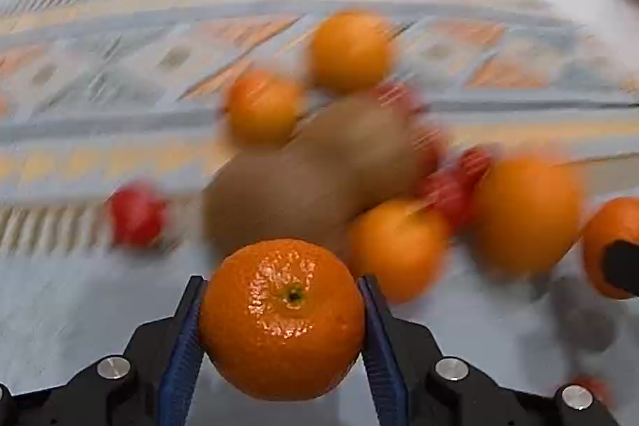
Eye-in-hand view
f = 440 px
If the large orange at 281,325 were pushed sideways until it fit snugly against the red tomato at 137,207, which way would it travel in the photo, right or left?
left
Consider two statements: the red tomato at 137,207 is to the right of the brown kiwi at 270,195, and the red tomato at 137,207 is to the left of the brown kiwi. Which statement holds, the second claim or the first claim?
the second claim
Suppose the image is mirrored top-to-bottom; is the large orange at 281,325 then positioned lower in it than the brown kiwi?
no
